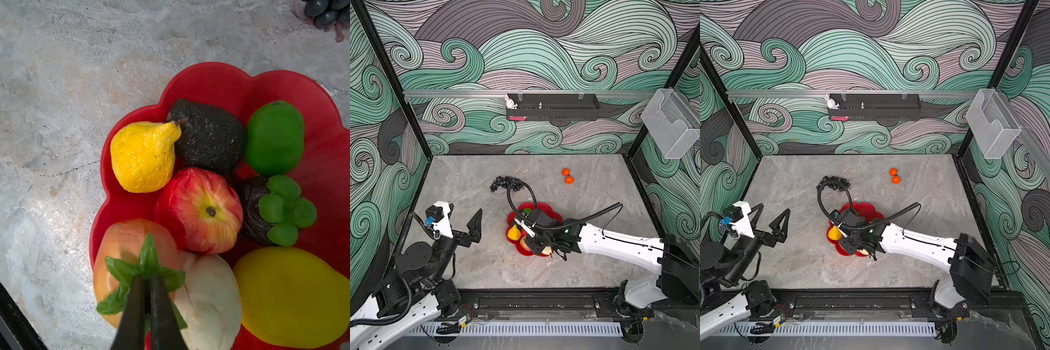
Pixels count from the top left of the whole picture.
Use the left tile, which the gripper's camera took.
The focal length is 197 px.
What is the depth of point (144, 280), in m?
0.09
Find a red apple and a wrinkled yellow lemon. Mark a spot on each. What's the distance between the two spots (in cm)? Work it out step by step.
Red apple: pixel (198, 212), depth ≈ 14.3 cm
Wrinkled yellow lemon: pixel (142, 157), depth ≈ 13.8 cm
Offset across the image ≈ 5.4 cm
Depth offset = 14.3 - 13.8 = 0.5 cm
Straight-line distance = √(offset across the image² + depth offset²) = √(5.4² + 0.5²) = 5.4 cm
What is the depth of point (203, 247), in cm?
14.3
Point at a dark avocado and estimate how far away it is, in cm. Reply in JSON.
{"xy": [207, 136], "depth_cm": 15.8}
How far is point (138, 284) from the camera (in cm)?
8.3
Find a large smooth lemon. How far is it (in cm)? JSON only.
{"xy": [292, 296], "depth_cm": 13.8}
